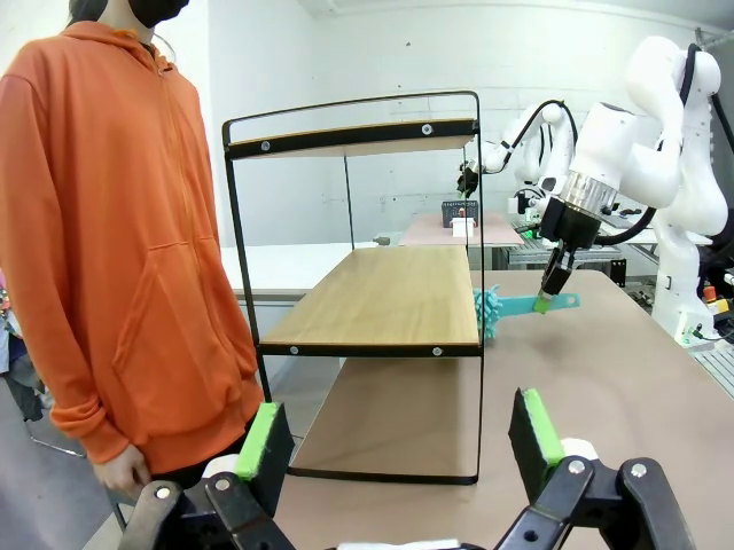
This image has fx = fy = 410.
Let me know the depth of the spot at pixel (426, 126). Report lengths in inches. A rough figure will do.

It's 11 inches away.

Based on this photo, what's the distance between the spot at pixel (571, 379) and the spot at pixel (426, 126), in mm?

Straight line: 436 millimetres.

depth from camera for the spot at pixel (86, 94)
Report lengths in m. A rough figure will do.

0.38 metres from the camera.

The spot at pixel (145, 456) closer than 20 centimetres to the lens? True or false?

false

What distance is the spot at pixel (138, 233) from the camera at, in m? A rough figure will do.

About 0.48 metres.

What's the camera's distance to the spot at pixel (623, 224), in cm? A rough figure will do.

Its depth is about 210 centimetres.

